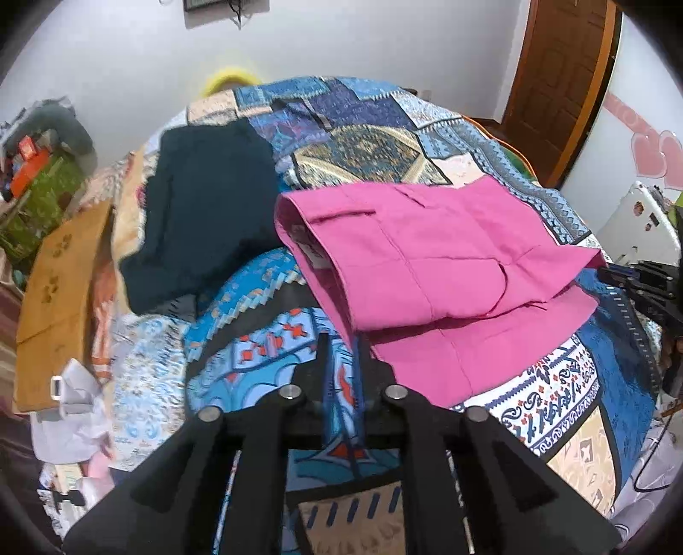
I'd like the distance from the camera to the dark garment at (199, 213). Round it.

30 centimeters

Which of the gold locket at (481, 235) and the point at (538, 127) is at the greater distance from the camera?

There isn't a gold locket in this view.

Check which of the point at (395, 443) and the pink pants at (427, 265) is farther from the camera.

The pink pants at (427, 265)

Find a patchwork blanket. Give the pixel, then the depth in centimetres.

(255, 366), 16 centimeters

